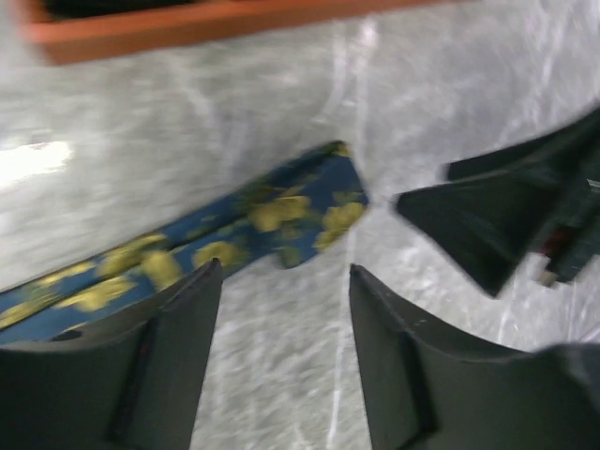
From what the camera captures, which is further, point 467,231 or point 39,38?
point 467,231

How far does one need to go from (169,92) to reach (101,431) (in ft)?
0.67

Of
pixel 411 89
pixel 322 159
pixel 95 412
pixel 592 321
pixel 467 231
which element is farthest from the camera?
pixel 592 321

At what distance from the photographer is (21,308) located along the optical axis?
0.673 ft

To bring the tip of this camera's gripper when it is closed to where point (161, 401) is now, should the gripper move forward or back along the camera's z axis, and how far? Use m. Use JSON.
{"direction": "back", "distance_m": 0.063}

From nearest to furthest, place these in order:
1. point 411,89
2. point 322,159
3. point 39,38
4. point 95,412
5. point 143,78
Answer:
point 95,412
point 39,38
point 143,78
point 322,159
point 411,89

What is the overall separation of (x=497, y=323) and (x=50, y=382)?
449 mm

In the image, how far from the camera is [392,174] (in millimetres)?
308

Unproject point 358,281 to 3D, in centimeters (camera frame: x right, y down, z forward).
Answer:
(2.1, 1.9, 13.0)

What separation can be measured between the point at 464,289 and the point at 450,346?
0.34m

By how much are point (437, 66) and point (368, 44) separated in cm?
7.2

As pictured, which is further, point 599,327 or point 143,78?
point 599,327

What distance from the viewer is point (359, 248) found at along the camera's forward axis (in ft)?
1.00

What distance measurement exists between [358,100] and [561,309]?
39.5 centimetres

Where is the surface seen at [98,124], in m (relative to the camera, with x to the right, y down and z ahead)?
(-0.116, -0.060, 0.210)

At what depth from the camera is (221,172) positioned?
246mm

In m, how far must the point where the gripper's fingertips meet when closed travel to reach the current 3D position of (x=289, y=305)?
0.14

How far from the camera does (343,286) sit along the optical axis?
1.003 ft

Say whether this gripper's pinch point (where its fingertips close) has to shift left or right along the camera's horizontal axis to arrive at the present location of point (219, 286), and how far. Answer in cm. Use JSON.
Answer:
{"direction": "left", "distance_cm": 2.5}

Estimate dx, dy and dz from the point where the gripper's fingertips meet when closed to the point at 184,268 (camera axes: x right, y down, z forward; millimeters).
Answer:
(-65, 8, 79)

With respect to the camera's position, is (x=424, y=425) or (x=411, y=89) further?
(x=411, y=89)

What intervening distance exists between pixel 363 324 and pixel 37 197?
19.4cm

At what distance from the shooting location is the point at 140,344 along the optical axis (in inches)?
2.95

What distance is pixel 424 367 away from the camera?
0.06m

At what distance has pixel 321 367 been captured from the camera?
0.31 metres

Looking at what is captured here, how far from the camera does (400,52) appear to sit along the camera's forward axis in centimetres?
29.0

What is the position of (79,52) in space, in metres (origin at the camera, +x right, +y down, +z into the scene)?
(-0.109, -0.087, 0.181)
